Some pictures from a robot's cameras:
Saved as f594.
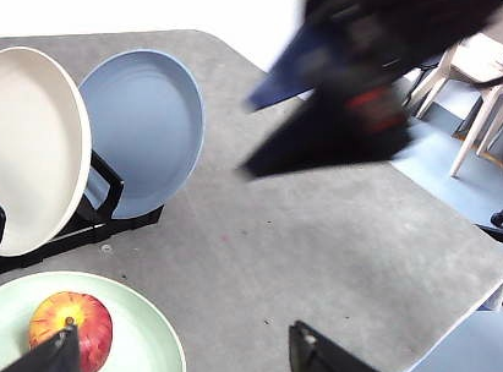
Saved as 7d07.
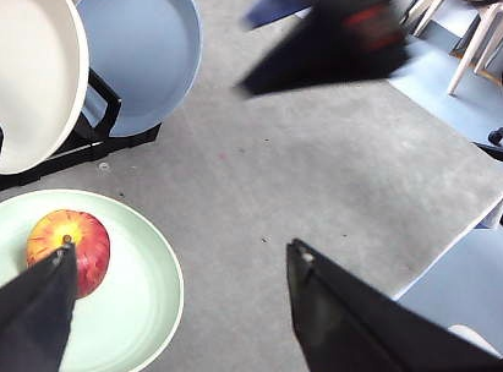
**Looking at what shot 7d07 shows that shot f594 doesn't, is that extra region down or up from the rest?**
Down.

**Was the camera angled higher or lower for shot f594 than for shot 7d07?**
Higher.

